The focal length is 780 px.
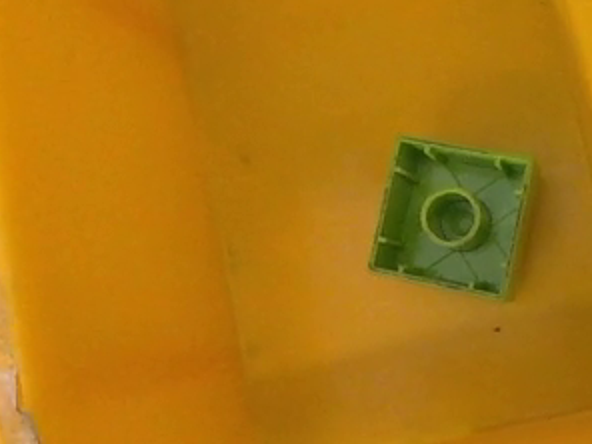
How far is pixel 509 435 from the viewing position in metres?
0.17

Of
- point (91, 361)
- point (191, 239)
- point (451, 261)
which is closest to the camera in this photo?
point (91, 361)

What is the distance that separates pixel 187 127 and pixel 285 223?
0.120 ft

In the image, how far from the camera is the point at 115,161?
0.588 feet

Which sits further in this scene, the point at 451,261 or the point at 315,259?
the point at 315,259

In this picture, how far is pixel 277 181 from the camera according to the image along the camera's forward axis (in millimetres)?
209

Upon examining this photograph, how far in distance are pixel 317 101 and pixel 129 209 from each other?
0.06 meters

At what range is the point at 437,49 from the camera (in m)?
0.20

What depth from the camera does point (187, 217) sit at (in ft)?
0.66

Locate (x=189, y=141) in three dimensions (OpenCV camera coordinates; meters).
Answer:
(-0.027, -0.021, 0.212)

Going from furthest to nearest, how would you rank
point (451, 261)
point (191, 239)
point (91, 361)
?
1. point (191, 239)
2. point (451, 261)
3. point (91, 361)

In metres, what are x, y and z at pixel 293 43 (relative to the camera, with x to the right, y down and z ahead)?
(0.000, -0.048, 0.212)

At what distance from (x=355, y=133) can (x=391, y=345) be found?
55 mm

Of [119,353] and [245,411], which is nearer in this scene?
[119,353]

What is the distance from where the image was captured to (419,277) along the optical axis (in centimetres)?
17.9

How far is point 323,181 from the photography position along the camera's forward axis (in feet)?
0.67

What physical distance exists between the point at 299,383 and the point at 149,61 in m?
0.09

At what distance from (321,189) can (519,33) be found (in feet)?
0.21

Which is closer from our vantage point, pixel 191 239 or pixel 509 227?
pixel 509 227

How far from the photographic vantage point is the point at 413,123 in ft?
0.65

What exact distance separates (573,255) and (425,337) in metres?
0.04

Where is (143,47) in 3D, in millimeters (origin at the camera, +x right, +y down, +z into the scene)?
(-37, -44, 202)

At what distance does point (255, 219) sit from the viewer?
0.690 ft
